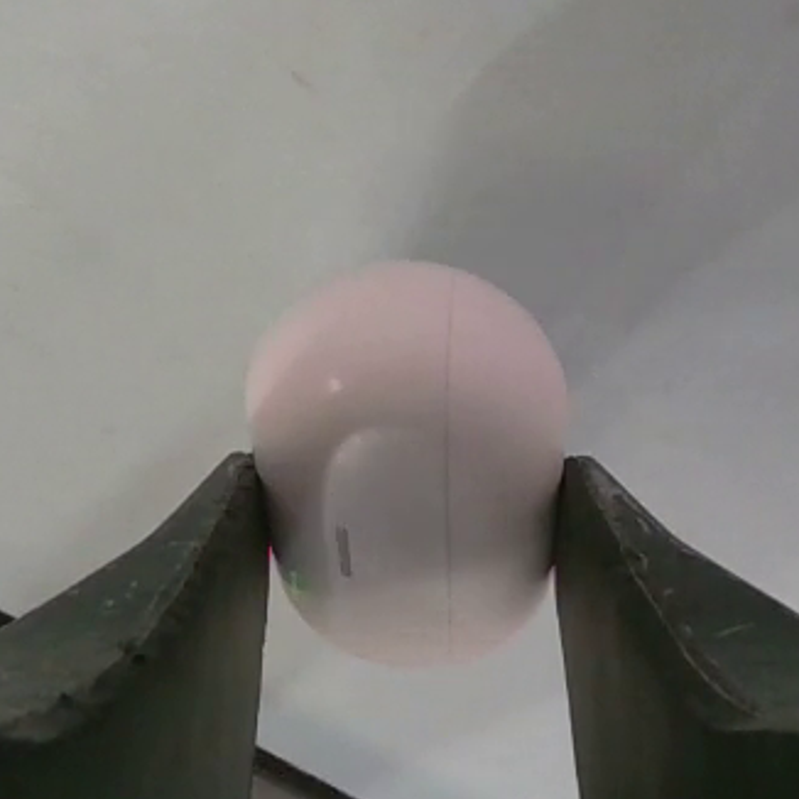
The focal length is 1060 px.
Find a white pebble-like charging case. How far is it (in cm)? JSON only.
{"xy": [410, 457], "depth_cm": 11.5}
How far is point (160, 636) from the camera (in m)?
0.08
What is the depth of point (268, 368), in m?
0.12
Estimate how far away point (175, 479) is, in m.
0.19
